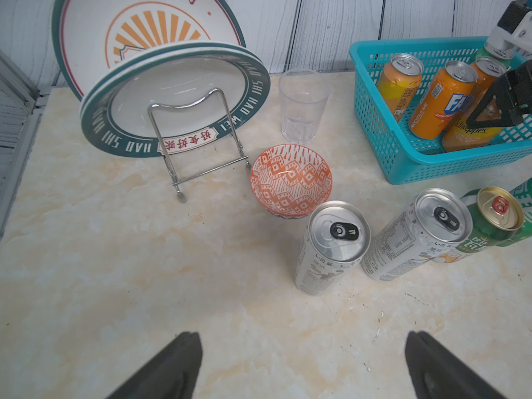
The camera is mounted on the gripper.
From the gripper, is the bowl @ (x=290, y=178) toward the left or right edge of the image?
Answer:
left
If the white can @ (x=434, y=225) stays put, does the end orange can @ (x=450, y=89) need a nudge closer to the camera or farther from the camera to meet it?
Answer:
closer
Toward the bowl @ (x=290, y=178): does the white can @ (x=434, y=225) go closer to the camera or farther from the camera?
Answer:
farther
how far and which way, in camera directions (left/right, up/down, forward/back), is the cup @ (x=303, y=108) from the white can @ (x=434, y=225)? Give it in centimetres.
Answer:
11.2 to the left, 15.7 up, 13.9 forward
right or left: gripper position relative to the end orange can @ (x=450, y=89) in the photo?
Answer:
left
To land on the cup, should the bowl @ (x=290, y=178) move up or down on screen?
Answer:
up
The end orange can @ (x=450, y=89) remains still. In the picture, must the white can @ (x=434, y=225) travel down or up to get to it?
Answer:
up
